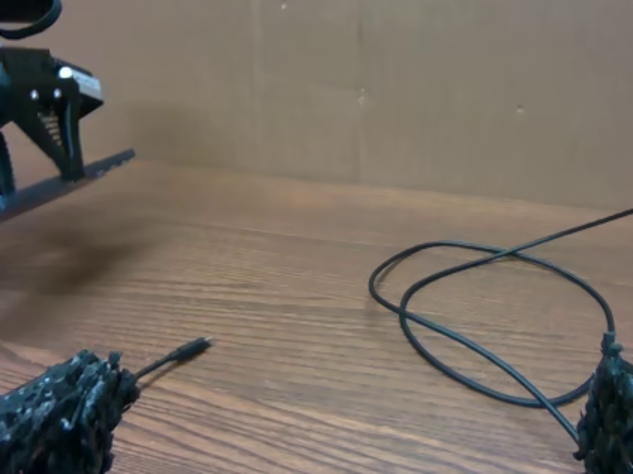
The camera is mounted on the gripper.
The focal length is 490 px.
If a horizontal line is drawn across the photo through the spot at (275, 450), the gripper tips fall above it.
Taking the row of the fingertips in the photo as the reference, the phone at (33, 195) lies above it.
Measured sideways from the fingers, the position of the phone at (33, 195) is 23 cm to the left.
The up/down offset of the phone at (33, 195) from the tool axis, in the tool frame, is 7 cm down.
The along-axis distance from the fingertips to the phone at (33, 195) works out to 24 cm.
